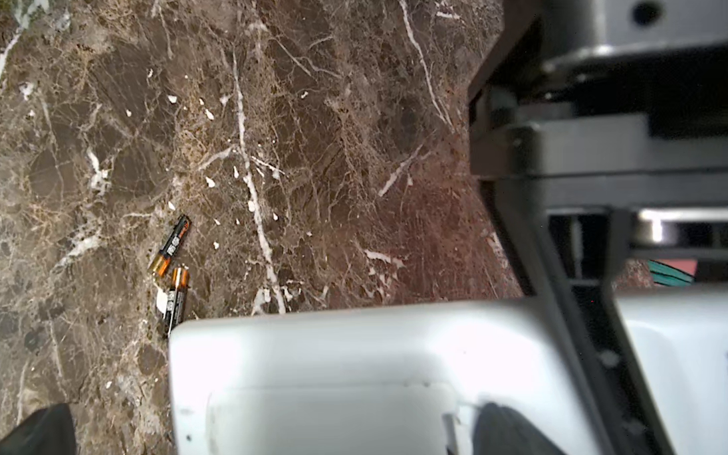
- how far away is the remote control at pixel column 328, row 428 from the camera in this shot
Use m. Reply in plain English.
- From the lens, the remote control at pixel column 328, row 428 is about 0.11 m away.
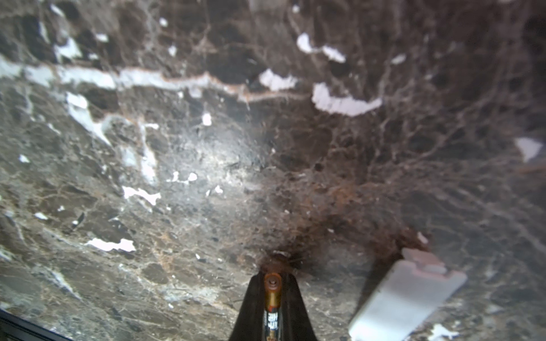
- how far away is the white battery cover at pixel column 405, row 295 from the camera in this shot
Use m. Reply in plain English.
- From the lens, the white battery cover at pixel column 405, row 295 is about 0.08 m away.
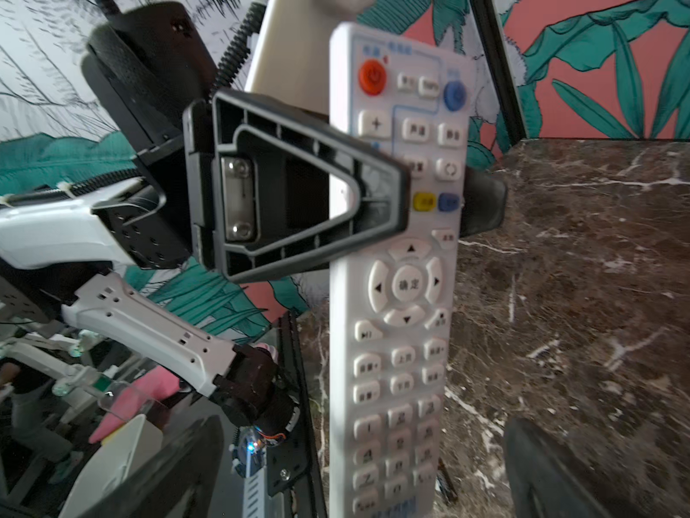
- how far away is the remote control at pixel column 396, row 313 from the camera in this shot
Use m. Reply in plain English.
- From the lens, the remote control at pixel column 396, row 313 is about 0.09 m away.
